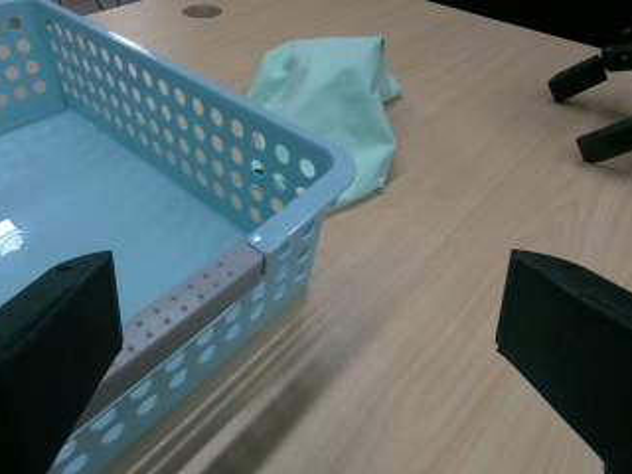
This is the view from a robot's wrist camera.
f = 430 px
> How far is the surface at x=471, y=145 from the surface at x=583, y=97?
About 15.8 centimetres
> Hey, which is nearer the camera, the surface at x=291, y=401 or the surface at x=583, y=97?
The surface at x=291, y=401
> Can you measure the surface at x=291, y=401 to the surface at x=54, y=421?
About 13.4 centimetres
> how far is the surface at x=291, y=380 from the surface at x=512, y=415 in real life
About 9.8 centimetres
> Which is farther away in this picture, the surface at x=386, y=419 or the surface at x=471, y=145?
The surface at x=471, y=145
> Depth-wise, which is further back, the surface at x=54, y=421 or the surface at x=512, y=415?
The surface at x=512, y=415
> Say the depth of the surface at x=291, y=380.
About 19.5 centimetres
